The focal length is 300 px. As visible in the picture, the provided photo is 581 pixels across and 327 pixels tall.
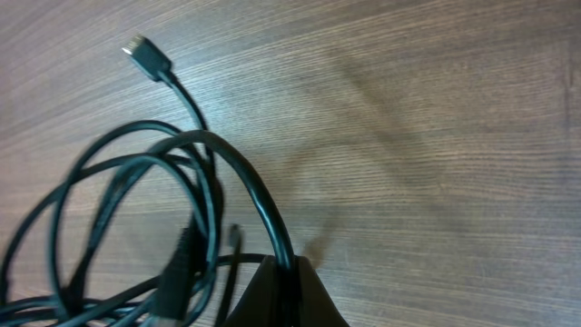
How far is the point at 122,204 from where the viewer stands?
37.1 centimetres

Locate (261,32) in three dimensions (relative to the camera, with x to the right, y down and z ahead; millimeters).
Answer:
(-24, -121, 272)

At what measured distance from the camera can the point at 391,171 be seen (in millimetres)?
235

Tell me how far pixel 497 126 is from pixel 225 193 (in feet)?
0.785

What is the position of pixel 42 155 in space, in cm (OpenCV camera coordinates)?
(-36.7, -1.1, 43.6)

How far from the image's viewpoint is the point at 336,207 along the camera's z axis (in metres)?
0.256

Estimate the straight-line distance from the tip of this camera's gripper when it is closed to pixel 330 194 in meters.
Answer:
0.167

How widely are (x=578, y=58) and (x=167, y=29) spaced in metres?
0.350

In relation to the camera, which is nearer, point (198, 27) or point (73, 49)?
point (198, 27)

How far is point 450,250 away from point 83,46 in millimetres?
471

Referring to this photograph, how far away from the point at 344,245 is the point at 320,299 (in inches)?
7.85

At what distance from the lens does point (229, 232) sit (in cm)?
30.3

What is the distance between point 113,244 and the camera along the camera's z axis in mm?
383

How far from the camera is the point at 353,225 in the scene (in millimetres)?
251

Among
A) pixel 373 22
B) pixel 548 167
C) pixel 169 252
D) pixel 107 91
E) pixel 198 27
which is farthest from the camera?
pixel 107 91

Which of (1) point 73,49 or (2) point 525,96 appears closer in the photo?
(2) point 525,96

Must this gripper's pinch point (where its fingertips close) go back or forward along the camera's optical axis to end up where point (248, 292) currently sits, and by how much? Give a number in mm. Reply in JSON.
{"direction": "back", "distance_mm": 26}

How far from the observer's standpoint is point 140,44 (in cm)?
14.9

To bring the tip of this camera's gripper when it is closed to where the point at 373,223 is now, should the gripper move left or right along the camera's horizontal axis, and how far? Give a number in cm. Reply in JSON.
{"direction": "right", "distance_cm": 7.2}

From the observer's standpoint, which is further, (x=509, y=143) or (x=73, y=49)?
(x=73, y=49)

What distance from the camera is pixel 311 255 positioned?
0.269m

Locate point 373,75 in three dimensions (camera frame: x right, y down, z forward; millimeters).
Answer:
(69, -70, 235)

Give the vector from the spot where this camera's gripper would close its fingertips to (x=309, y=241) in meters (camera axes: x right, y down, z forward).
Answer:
(0.020, 0.037, 0.174)

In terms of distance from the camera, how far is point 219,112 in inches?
11.75

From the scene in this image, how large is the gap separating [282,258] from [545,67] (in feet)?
0.720

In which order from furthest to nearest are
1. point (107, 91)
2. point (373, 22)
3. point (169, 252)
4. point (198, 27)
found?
point (107, 91) > point (169, 252) > point (198, 27) > point (373, 22)

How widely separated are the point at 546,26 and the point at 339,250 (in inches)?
8.54
